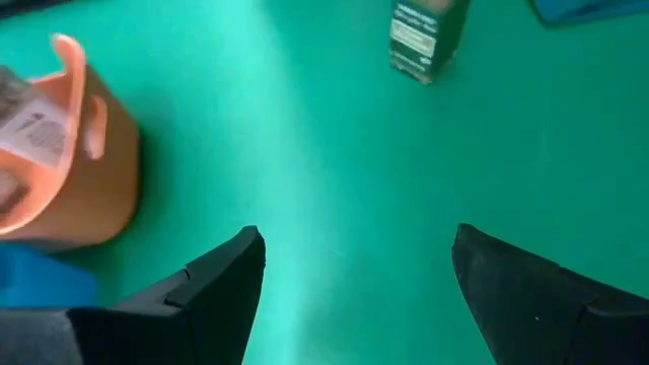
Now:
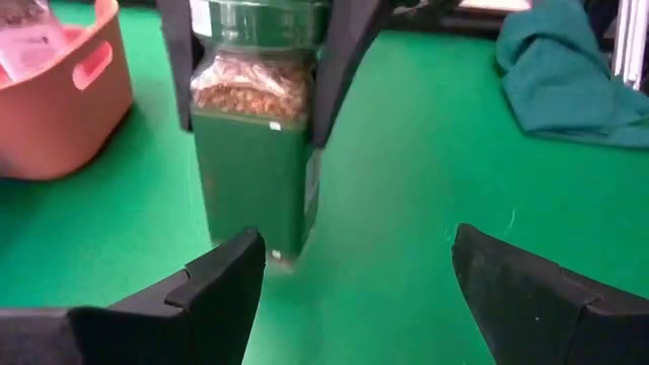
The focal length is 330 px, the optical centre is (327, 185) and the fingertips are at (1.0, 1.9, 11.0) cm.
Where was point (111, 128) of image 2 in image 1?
[136, 168]
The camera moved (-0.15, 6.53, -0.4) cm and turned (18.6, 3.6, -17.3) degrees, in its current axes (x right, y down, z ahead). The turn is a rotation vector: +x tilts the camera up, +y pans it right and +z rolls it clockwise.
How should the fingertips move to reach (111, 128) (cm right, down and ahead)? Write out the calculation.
Same point in image 1: (136, 168)
Lens distortion: small
Corrected for the turn = (136, 168) rotated by (-18.6, -3.6, 17.3) degrees = (104, 214)
Shift in y = 214 - 128 = 86 px
Pixels from centre = 214 - 185 = 29 px
Depth = (focal length * move down - pixels from centre * move ahead) / shift = (330 * 6.53 - 29 * (-0.4)) / 86 = (2154.9 - (-11.6)) / 86 = 2166.5 / 86 = 25.2 cm
Right of the camera: about -16.8 cm
Down from the camera: about -4.4 cm
From the fingertips = (right, down, depth) - fingertips = (-16.8, -4.4, 25.2) - (1.0, 1.9, 11.0) = (-17.8, -6.3, 14.2) cm
Would closing now pinch that exact spot? no
